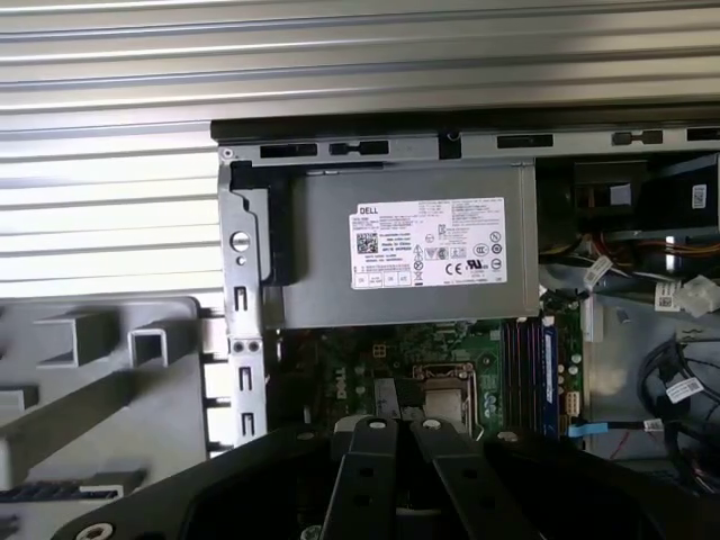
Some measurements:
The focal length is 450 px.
Q1. distance camera point [675, 495]
In millimetres, please. Roughly is fine.
A1. Looks like 86 millimetres.

Q2. what depth is the processor socket seen at [447, 394] at
In millimetres, please. Roughly is fine.
A2. The processor socket seen at [447, 394] sits about 368 millimetres away.

Q3. What's the distance to point [206, 298] from the camera position? In millimetres, please. Roughly is fine.
A3. Point [206, 298] sits about 379 millimetres away.

Q4. Point [75, 219] or point [491, 233], farther from camera?
A4. Point [75, 219] is deeper.

Q5. What's the distance between the processor socket seen at [447, 394] and point [20, 456]? In millimetres, please. Roughly is fine.
A5. Close to 290 millimetres.

Q6. What's the z-distance of point [254, 44] from the camera? In millimetres, please. Roughly is fine.
A6. That's 363 millimetres.

Q7. Say how far point [75, 219] is from point [675, 495]. In millimetres, please. Roughly is fine.
A7. It's about 429 millimetres.

